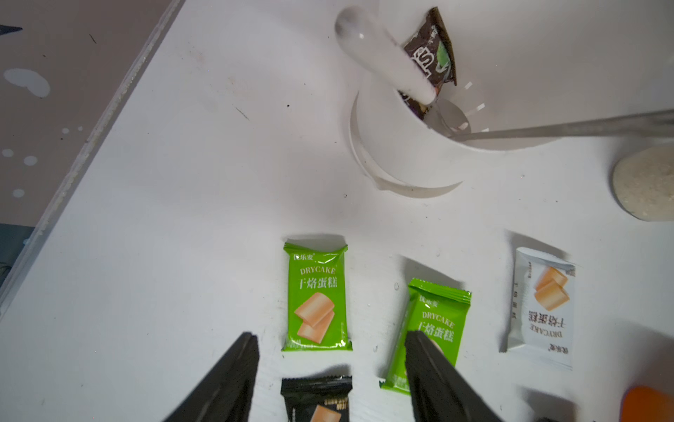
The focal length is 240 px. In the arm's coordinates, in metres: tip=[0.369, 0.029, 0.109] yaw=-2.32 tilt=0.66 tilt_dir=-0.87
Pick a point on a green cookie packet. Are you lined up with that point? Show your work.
Green cookie packet: pixel (316, 296)
Spot straight below the gripper: (323, 300)
Offset right in the picture ~ -0.006 m
Offset up in the picture ~ 0.003 m
Picture right, in the arm's axes = (cos(yaw), sin(yaw)) = (cos(-2.32), sin(-2.32)) = (-0.681, -0.732)
Picture up, in the arm's axes = (-sin(yaw), cos(yaw)) = (0.732, -0.681)
Move = offset right * picture right + offset up * picture up = -0.006 * (-0.681, -0.732) + 0.003 * (0.732, -0.681) = (0.006, 0.002) m
New position = tip + move = (0.369, 0.029) + (0.006, 0.002) = (0.375, 0.031) m
Length of the move = sqrt(0.006**2 + 0.002**2) = 0.006 m
Lined up (within 0.02 m)? 0.006 < 0.02, so yes
